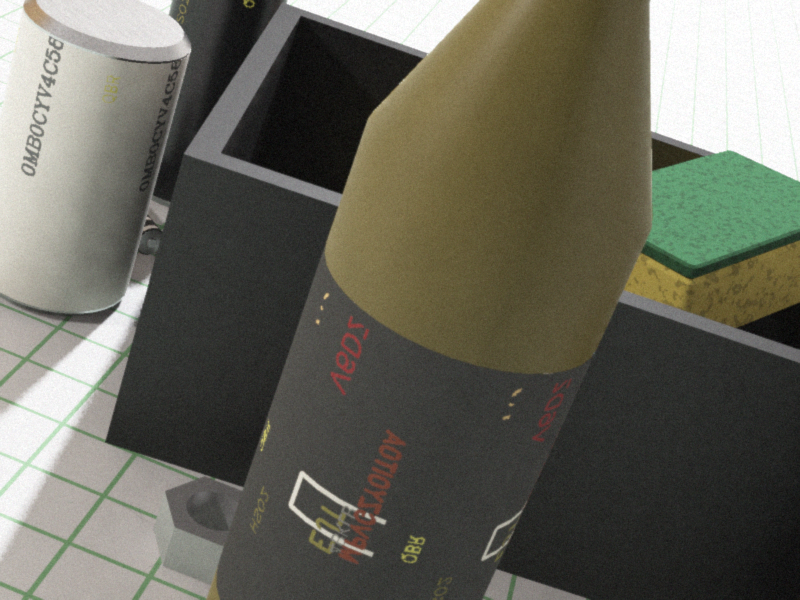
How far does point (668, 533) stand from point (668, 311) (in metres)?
0.09

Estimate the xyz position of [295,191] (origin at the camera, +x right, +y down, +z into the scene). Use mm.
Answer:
(-35, -36, 456)

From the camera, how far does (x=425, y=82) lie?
32.6 centimetres

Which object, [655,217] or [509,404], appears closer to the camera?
[509,404]

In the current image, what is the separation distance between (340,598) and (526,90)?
144 mm

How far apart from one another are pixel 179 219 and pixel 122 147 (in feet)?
0.28

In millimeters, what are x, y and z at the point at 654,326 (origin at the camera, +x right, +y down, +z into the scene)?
(86, 9, 466)

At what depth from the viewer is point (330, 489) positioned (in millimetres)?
353

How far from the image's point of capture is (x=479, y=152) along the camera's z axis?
0.31 meters

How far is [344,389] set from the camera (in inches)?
13.49

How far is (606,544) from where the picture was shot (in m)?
0.51

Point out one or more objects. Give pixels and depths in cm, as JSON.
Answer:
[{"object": "nut", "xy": [190, 538], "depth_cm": 45.2}]

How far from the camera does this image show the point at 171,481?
0.50 metres

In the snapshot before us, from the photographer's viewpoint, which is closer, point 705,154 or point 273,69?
point 273,69

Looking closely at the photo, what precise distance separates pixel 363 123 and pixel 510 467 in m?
0.32

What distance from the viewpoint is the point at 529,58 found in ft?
1.02

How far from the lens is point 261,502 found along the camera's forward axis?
0.37m

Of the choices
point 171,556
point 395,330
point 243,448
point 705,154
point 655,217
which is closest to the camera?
point 395,330
